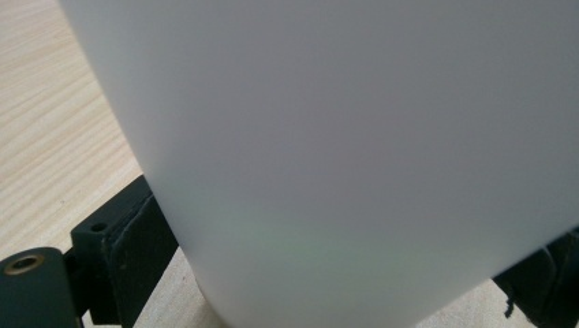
direct distance the surface at (30,310)–the surface at (64,64)	21.1 centimetres.
estimated depth of the surface at (30,129)	16.1 centimetres.
the surface at (516,267) distance from viewpoint	6.7 centimetres.
distance camera to the surface at (64,64)	20.2 centimetres.
sensor-to-surface at (118,201) distance	7.1 centimetres.
the surface at (561,248) observed depth	5.9 centimetres.
the surface at (30,310) or the surface at (85,170) farther away	The surface at (85,170).
